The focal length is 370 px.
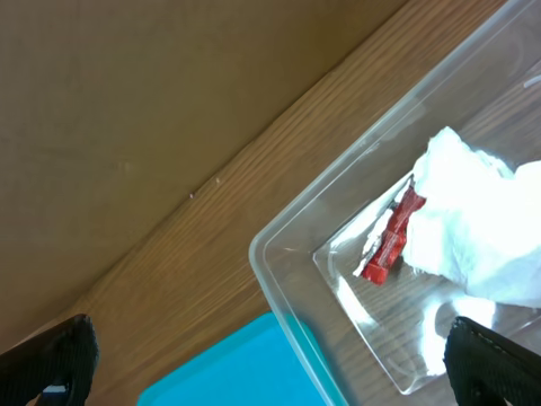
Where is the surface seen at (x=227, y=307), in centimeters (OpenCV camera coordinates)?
(-5.4, 12.9, 45.3)

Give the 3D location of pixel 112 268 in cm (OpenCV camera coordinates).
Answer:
(-25.7, 10.7, 59.2)

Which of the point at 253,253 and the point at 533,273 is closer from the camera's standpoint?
the point at 533,273

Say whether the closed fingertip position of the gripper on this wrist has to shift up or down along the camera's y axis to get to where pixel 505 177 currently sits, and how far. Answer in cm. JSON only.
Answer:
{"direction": "up", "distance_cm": 5.4}

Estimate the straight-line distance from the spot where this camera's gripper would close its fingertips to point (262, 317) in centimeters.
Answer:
32.2

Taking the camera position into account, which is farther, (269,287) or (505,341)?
(269,287)

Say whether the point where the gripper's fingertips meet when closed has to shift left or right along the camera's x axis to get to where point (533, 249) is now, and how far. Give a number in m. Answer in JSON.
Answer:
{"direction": "right", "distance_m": 0.188}

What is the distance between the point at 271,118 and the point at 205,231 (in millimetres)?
172

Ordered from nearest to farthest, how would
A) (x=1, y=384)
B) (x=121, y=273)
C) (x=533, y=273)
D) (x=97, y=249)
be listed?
(x=1, y=384) → (x=533, y=273) → (x=97, y=249) → (x=121, y=273)

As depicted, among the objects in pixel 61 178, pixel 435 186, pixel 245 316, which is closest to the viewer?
pixel 435 186

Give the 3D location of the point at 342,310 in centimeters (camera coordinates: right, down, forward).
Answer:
(7.3, 10.9, 37.2)

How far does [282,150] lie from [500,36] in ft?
0.814

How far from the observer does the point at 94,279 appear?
1.965 feet

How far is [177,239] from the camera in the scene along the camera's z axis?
521 millimetres

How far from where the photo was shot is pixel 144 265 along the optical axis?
21.65 inches

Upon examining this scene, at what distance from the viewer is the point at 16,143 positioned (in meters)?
0.324

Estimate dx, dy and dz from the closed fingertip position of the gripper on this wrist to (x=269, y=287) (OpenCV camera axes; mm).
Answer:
(0, 37, 215)

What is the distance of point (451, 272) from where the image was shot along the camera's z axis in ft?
1.013

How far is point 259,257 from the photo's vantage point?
0.323 metres

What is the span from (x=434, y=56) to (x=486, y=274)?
0.219 m

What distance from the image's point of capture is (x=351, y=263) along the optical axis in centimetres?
37.5

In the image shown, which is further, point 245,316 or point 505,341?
point 245,316

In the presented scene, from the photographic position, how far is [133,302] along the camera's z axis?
0.551 meters

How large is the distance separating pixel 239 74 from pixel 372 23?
0.159 metres

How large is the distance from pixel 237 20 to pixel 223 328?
13.47 inches

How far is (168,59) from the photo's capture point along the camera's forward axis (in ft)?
1.065

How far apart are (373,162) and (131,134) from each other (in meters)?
0.245
